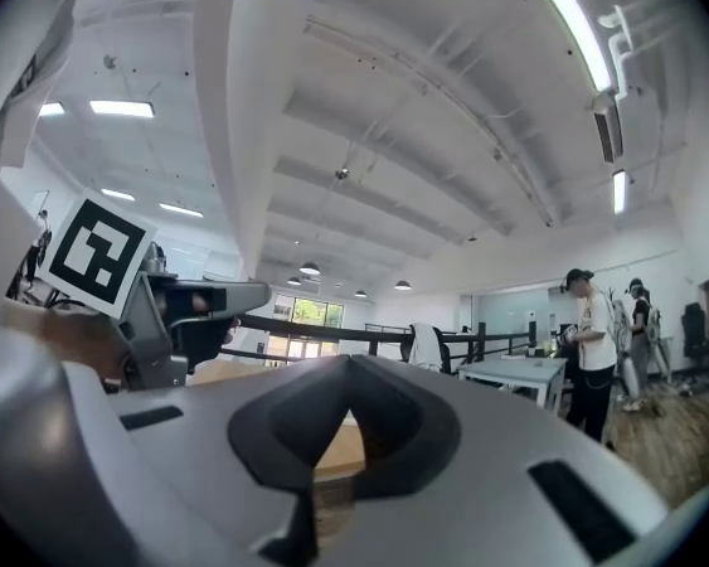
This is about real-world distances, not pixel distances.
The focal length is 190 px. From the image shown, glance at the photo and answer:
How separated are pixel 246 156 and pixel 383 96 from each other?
176.3 centimetres

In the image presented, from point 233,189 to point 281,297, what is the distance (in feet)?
15.904

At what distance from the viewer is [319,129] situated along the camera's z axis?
2.267m

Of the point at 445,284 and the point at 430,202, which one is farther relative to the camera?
the point at 445,284

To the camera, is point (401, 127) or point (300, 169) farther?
point (300, 169)

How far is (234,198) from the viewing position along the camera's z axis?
1.762 metres

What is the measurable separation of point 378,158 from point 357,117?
724 millimetres

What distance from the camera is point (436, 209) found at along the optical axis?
398.0 cm

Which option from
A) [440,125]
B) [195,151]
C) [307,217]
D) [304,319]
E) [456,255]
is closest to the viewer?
[440,125]

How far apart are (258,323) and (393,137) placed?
2.875m

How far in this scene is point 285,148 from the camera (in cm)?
267.4

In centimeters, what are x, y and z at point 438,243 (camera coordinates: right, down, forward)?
(263.1, -119.9, 555.3)

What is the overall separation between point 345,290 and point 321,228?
2.521m

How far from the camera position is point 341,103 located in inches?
71.62

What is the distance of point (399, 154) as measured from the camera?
99.62 inches

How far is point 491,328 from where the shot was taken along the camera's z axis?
4.894 metres

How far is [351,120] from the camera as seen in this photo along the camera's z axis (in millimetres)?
2062

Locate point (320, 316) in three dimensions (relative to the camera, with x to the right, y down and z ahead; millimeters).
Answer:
(-1174, 1171, 6540)

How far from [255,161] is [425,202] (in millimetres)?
3385

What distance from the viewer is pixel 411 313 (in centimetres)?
646.0

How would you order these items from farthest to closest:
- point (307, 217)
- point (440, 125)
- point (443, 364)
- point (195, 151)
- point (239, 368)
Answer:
1. point (307, 217)
2. point (195, 151)
3. point (440, 125)
4. point (443, 364)
5. point (239, 368)

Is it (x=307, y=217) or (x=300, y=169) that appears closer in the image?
(x=300, y=169)

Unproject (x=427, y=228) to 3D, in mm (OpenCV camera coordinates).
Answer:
(1868, -1370, 4538)
